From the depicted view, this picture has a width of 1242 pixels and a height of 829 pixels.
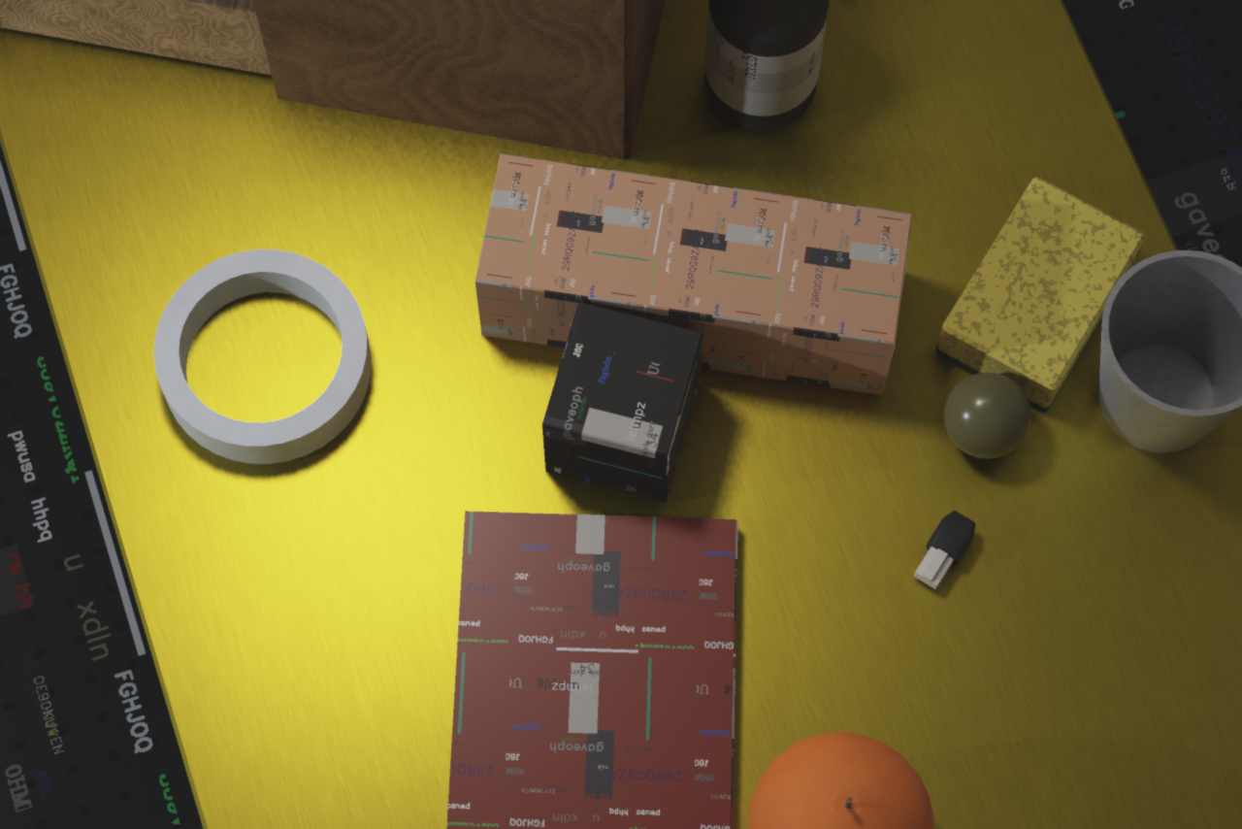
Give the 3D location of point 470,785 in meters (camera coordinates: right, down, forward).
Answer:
(-0.067, 0.164, 1.195)

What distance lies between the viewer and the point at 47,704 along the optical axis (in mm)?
2072

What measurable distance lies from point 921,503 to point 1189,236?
1031mm

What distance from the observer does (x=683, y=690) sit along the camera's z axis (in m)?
1.211

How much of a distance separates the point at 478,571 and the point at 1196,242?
113.9cm

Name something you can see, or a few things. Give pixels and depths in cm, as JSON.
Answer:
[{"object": "box", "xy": [622, 401], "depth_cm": 120.5}, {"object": "cup", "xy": [1172, 349], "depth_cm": 127.9}]

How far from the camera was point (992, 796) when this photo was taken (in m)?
1.206

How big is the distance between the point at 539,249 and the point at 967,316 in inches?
7.93

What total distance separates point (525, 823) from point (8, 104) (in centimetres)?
44.4

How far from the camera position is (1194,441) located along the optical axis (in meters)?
1.252

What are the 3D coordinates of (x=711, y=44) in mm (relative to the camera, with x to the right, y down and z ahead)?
(43, -176, 1280)

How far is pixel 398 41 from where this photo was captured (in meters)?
1.250

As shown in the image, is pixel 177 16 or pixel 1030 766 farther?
pixel 177 16

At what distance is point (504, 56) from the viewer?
1243 millimetres

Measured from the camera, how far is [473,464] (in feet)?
4.139

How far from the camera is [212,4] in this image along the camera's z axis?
4.177 feet

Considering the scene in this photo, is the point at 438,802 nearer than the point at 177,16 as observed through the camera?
Yes
